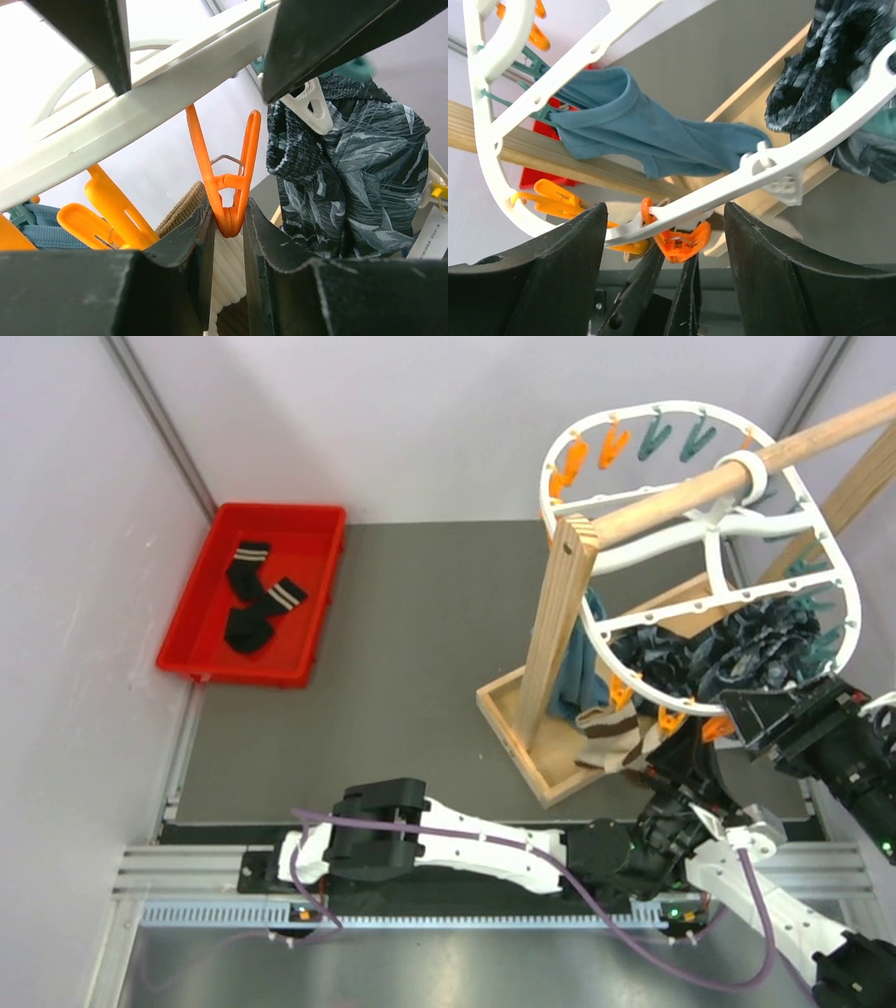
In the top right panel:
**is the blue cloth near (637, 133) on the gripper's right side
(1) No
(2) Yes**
(1) No

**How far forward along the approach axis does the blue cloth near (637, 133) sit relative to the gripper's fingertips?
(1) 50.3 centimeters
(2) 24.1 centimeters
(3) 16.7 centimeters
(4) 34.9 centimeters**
(3) 16.7 centimeters

